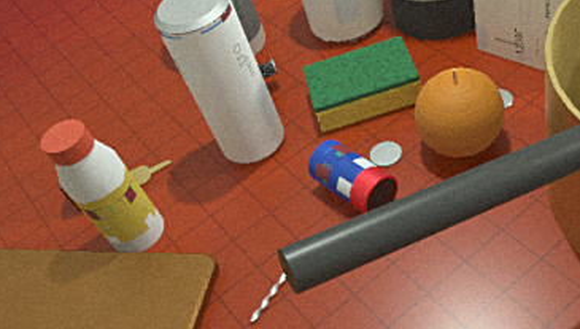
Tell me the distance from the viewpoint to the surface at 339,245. 280 mm.
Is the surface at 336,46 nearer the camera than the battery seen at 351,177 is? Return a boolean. False
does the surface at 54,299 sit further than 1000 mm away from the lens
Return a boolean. False
